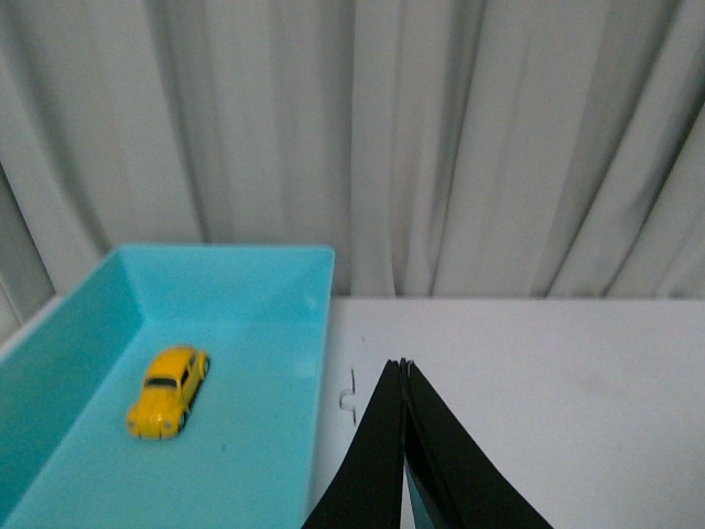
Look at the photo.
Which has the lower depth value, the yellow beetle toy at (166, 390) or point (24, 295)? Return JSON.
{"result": "yellow beetle toy at (166, 390)"}
